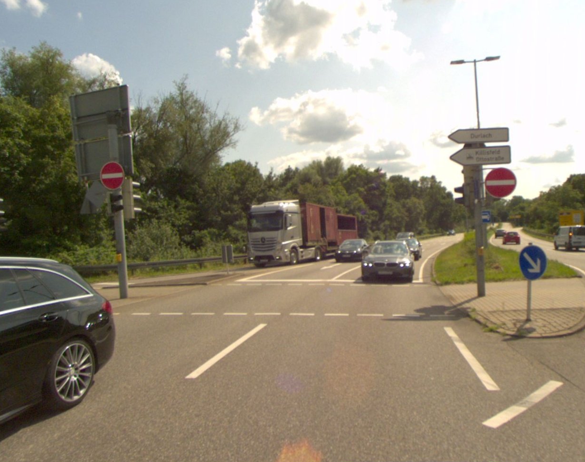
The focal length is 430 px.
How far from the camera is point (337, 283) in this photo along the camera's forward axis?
50.9 feet

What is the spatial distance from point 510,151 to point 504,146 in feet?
0.76

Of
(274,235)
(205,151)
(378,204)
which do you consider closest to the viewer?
(274,235)

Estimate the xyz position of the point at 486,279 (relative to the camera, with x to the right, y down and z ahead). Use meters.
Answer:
(6.35, 1.59, 13.24)

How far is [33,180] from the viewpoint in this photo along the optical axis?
28.4 m

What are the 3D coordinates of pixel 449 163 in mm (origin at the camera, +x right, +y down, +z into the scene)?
(3949, -1652, 10300)

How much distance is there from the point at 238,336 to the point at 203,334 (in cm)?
69

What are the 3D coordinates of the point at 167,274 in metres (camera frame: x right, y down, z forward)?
(-6.39, 2.35, 24.09)

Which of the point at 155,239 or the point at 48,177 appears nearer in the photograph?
the point at 48,177

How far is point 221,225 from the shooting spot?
135 feet

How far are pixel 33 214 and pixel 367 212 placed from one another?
51182mm

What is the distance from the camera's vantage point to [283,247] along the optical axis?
2489cm

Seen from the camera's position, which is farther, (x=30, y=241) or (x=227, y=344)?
(x=30, y=241)

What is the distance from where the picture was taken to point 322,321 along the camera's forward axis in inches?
341

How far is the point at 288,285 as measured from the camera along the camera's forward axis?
49.4ft

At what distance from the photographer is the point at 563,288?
1130 cm

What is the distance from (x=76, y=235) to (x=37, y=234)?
7.39ft

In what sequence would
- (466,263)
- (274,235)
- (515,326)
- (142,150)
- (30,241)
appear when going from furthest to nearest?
1. (142,150)
2. (30,241)
3. (274,235)
4. (466,263)
5. (515,326)

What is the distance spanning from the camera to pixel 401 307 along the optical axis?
10.2 meters

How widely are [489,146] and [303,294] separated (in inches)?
257

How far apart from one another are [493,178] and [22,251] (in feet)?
84.7

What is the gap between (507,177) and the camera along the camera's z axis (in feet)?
32.1

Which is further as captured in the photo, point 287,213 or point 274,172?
point 274,172
